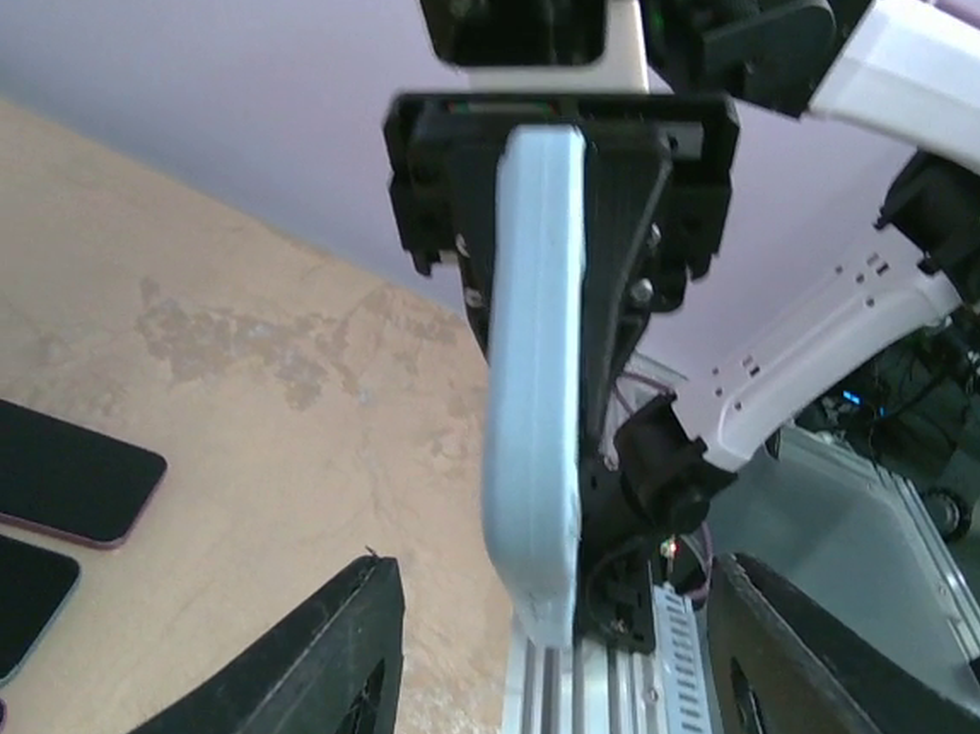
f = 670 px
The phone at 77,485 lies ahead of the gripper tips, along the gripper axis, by 0.243 m.
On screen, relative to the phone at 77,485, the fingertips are lower.
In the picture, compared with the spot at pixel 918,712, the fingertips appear higher.
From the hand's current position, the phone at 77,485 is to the left.
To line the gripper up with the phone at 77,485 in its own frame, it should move 0.278 m left and 0.164 m down.
